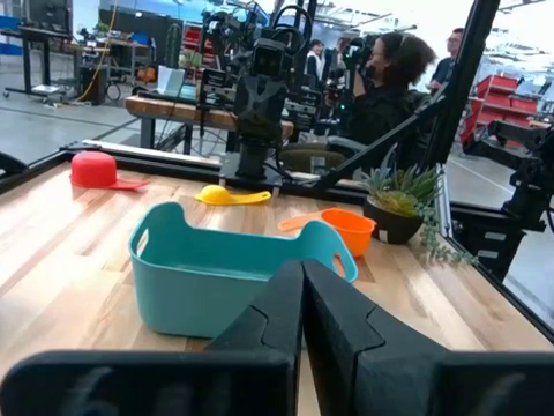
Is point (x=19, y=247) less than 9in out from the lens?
no
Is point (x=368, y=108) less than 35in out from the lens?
no
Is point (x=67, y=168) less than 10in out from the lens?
no
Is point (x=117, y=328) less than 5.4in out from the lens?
no
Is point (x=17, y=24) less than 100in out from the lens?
no
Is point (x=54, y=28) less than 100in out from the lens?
no
